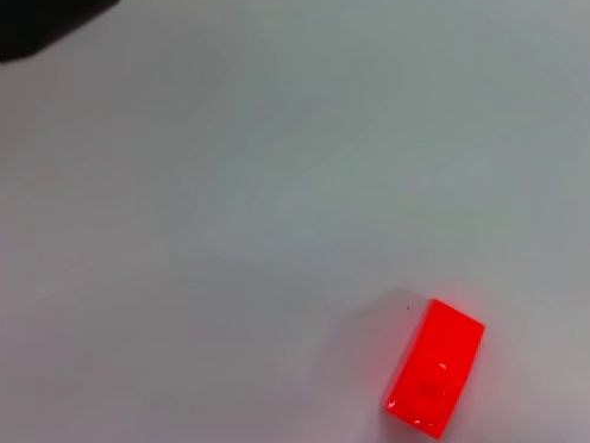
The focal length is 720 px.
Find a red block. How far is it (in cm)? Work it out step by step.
Pixel: (435, 364)
Opposite edges: (405, 354), (465, 383)
Span in pixels = sqrt((465 - 405)^2 + (383 - 354)^2) = 67 px
Real span: about 1.6 cm
Depth = focal length * real span / span in pixels = 720 * 1.6 / 67 = 17.2 cm
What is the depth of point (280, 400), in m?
0.195
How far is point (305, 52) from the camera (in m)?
0.216
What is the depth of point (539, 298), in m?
0.200
